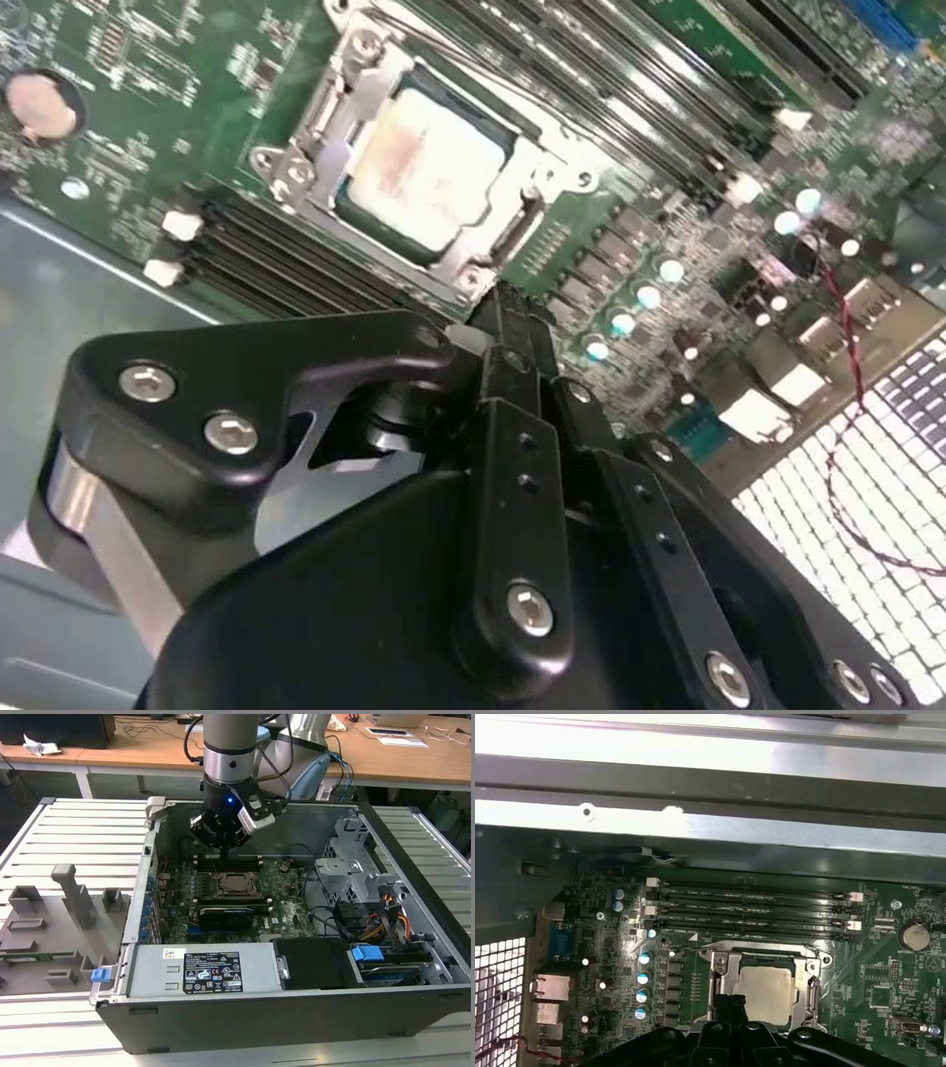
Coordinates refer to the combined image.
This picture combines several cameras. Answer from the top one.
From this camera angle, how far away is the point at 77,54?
0.182 metres

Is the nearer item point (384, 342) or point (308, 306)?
point (384, 342)

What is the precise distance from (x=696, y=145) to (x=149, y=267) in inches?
7.41

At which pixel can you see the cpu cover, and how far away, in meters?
[329, 116], 0.185 meters

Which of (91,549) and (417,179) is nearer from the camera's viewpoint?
(91,549)

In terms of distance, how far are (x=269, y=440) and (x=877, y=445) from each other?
195 mm

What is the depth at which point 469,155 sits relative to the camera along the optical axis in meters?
0.189

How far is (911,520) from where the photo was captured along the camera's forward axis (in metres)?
0.168

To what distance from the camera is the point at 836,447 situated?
0.200m

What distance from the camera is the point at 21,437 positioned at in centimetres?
27.6

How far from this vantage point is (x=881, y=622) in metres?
0.162

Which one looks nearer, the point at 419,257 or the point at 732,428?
the point at 419,257

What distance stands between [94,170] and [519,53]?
5.91 inches

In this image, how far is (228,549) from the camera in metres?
0.068

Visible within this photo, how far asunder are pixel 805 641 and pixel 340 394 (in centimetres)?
7.7

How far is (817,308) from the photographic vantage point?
21.5 cm

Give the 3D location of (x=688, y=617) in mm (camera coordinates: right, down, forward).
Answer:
(26, 32, 70)

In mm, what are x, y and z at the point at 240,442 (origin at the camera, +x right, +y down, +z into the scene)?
(-27, 11, 69)
